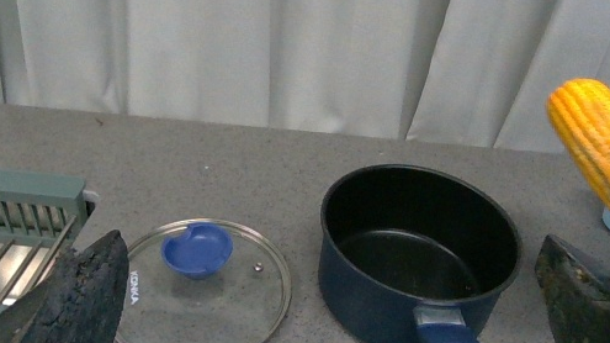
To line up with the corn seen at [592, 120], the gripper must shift right.
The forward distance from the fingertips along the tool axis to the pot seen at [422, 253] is 30.8 centimeters.
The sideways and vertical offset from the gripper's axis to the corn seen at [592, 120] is 19.7 centimeters right and 7.4 centimeters down.
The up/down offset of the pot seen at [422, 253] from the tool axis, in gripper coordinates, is 26.8 centimeters down.
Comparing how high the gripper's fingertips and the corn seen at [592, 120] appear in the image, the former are lower.
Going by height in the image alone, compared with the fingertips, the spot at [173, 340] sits lower.
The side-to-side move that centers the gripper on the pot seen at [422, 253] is 13.3 centimeters right.
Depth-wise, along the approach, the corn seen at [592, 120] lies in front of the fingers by 21.6 centimeters.
